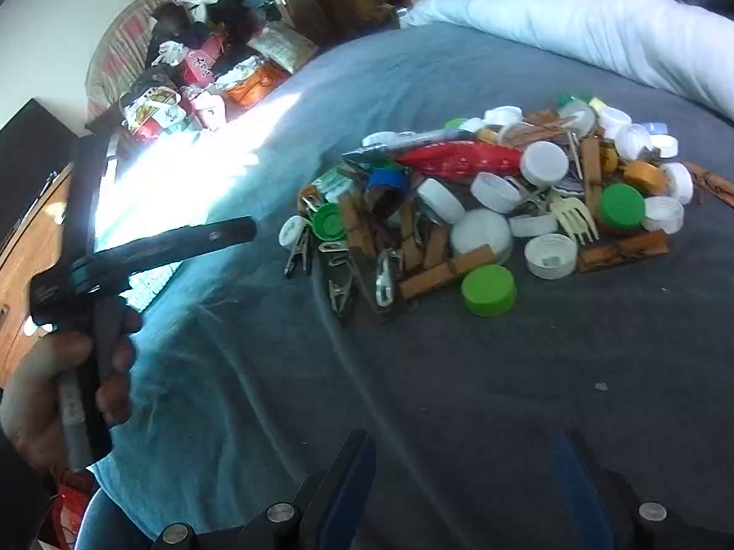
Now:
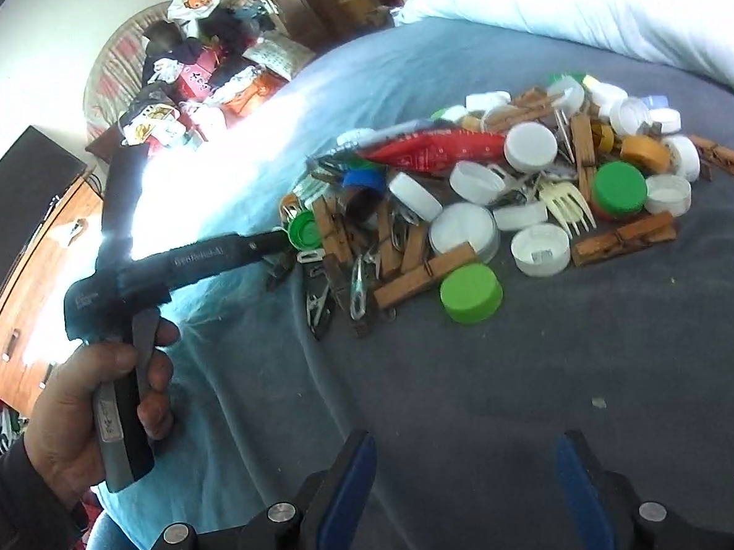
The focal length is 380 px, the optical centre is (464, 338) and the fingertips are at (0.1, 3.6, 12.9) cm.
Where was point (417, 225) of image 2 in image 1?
[441, 226]
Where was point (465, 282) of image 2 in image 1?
[485, 280]
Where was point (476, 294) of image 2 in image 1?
[495, 292]
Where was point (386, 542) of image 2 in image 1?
[411, 505]
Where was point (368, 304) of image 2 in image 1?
[395, 294]
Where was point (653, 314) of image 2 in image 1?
[648, 315]
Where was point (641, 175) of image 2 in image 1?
[641, 196]
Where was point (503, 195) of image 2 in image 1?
[518, 205]
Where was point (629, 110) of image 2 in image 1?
[633, 135]
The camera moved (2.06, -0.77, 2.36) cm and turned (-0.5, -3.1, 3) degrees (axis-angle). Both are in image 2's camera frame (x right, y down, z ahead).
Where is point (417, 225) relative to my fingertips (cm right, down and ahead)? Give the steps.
Match in image 1: (441, 226)
Lens distortion: small
Without the rotation = (441, 226) rotated by (0.5, 3.1, -3) degrees = (456, 223)
Disparity in x = 456 - 417 = 39 px
Pixels from centre = 456 - 464 = -8 px
Depth = (focal length · move right - pixels from centre · move ahead) / disparity = (380 · 2.06 - (-8) · 2.36) / 39 = (782.8 - (-18.88)) / 39 = 801.68 / 39 = 20.6 cm
Right of the camera ≈ -2.6 cm
Down from the camera ≈ -6.3 cm
From the fingertips = (right, down, depth) - fingertips = (-2.6, -6.3, 20.6) - (0.1, 3.6, 12.9) = (-2.7, -9.9, 7.7) cm
Between the fingers? no
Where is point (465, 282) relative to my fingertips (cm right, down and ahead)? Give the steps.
Match in image 1: (485, 280)
Lens distortion: small
Without the rotation = (485, 280) rotated by (0.5, 3.1, -3) degrees = (503, 275)
Disparity in x = 503 - 465 = 38 px
Pixels from centre = 503 - 464 = 39 px
Depth = (focal length · move right - pixels from centre · move ahead) / disparity = (380 · 2.06 - 39 · 2.36) / 38 = (782.8 - 92.04) / 38 = 690.76 / 38 = 18.2 cm
Right of the camera = (x - centre x) · depth / focal length = (465 - 464) · 18.2 / 380 = 0.0 cm
Down from the camera = (y - centre y) · depth / focal length = (282 - 338) · 18.2 / 380 = -2.7 cm
From the fingertips = (right, down, depth) - fingertips = (0.0, -2.7, 18.2) - (0.1, 3.6, 12.9) = (-0.1, -6.3, 5.3) cm
Between the fingers? no
